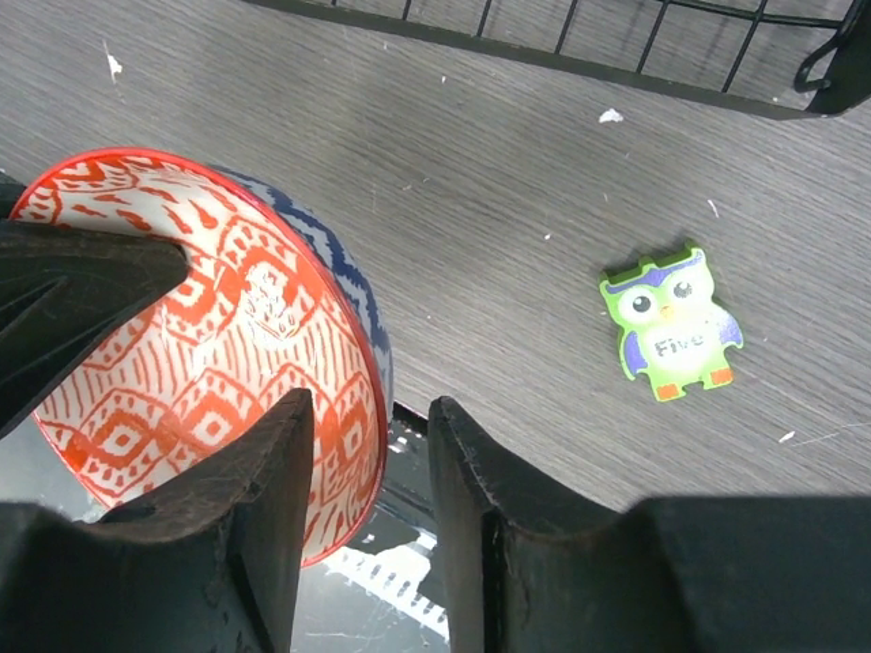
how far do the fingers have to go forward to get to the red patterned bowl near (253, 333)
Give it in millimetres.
Estimated 40 millimeters.
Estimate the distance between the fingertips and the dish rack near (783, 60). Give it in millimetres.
About 246 millimeters.
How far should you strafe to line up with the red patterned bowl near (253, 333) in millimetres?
Roughly 38 millimeters left for the red patterned bowl near (253, 333).
